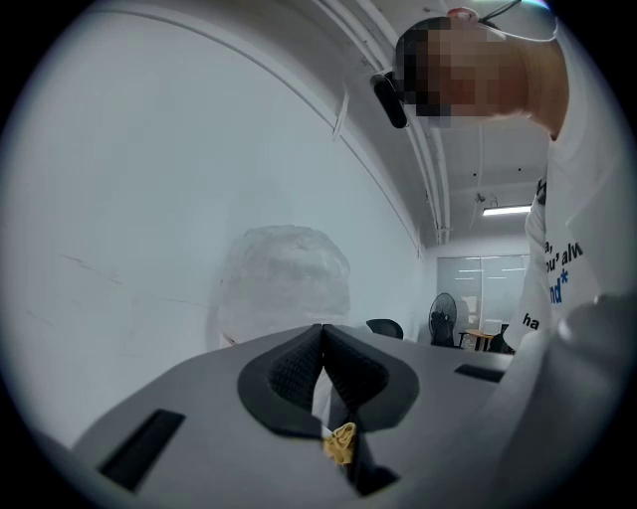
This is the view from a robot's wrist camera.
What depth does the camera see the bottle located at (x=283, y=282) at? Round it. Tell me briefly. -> In camera coordinates, the bottle located at (x=283, y=282) has a depth of 18 centimeters.
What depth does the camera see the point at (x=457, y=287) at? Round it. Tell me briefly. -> In camera coordinates, the point at (x=457, y=287) has a depth of 276 centimeters.
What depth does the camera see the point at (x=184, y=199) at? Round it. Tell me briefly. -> In camera coordinates, the point at (x=184, y=199) has a depth of 26 centimeters.
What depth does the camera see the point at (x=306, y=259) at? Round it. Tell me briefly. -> In camera coordinates, the point at (x=306, y=259) has a depth of 19 centimeters.
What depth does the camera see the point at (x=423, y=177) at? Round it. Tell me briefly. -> In camera coordinates, the point at (x=423, y=177) has a depth of 145 centimeters.
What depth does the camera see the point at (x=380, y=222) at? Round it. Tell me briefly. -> In camera coordinates, the point at (x=380, y=222) has a depth of 105 centimeters.
